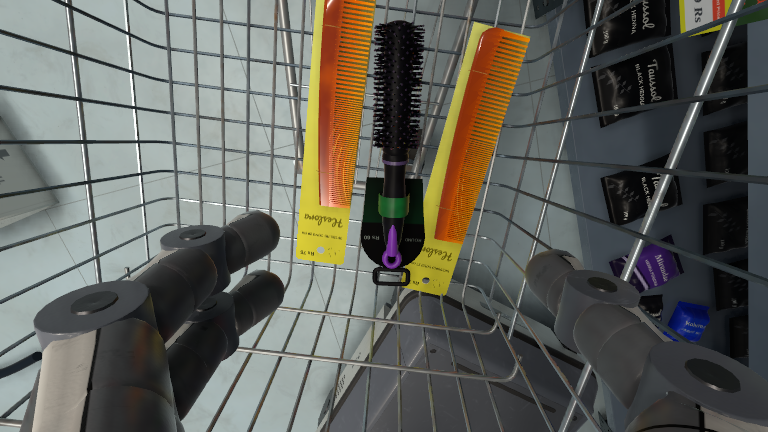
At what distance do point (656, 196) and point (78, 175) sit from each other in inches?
43.80

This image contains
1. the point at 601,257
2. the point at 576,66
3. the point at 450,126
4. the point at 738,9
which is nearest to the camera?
the point at 738,9

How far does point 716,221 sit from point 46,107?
4.917ft

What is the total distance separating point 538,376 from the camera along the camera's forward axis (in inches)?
28.49

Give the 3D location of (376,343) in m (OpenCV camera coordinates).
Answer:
(-0.016, 0.278, 0.779)

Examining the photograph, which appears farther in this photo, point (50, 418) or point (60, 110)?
point (60, 110)

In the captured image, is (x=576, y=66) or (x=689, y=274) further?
(x=689, y=274)

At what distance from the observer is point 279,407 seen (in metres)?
1.064

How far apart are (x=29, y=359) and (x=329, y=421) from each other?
4.091ft

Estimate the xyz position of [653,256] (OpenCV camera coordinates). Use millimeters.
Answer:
(584, 88, 776)

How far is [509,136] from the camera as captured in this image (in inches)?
32.15

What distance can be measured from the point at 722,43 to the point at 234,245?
20.7cm

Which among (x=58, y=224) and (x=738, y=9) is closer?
(x=738, y=9)

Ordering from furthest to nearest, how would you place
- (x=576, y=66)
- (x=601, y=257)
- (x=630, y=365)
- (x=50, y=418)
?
(x=601, y=257) > (x=576, y=66) > (x=630, y=365) > (x=50, y=418)

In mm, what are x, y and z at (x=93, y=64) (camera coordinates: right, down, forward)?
(-639, -333, 787)

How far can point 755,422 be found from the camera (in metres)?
0.060

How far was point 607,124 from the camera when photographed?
28.08 inches

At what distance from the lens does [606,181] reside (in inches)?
29.52

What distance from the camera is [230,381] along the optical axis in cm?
103.8

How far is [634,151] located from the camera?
2.422 ft

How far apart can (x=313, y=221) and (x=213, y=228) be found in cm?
26.9

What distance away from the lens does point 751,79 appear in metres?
0.344

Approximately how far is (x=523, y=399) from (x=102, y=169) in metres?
1.076
